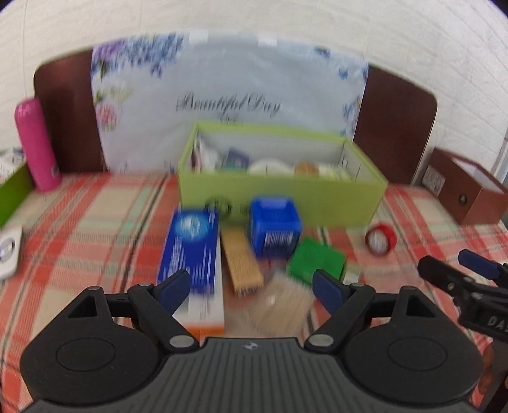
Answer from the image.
- Imagine someone sliding the red tape roll seen at (379,238) over to the tan box seen at (242,260). Right or left, in the image?
- left
- Given that the lime green box seen at (282,194) won't move, must the long blue box seen at (191,250) go left or right to reach it?
- right
- Moving the red tape roll seen at (379,238) horizontally to reach the floral bag seen at (228,95): right or left?
- left
- Toward the red tape roll seen at (379,238): must the blue cube box seen at (274,230) shift left or right in the frame?
- right
